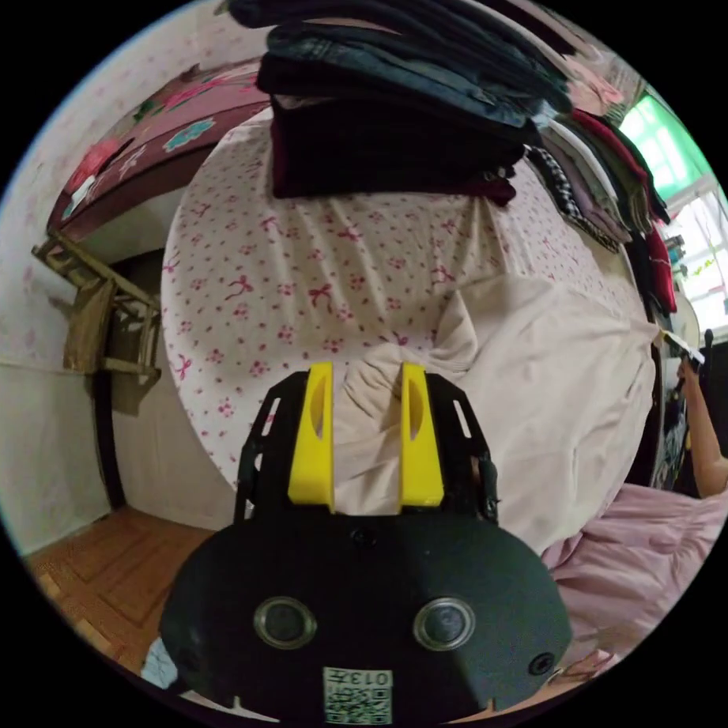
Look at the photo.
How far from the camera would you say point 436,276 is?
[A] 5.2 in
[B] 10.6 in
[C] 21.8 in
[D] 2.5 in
B
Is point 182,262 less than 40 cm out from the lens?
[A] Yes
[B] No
A
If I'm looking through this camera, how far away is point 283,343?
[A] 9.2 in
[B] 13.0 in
A
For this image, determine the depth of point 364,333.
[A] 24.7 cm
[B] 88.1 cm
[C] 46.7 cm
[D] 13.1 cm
A
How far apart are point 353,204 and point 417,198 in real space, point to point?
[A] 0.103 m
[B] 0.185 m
A
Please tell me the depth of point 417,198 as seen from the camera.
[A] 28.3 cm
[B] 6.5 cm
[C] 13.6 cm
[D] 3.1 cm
A
